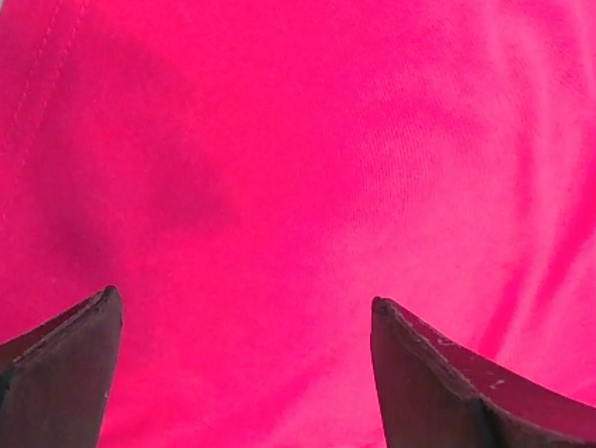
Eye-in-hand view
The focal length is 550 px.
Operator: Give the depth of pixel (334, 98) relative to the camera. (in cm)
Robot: Approximately 21.0 cm
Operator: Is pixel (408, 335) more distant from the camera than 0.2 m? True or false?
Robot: False
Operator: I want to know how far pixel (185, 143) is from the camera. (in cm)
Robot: Approximately 18.6 cm
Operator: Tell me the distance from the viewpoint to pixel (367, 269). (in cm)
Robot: Approximately 26.4 cm
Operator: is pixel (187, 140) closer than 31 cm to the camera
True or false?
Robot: True
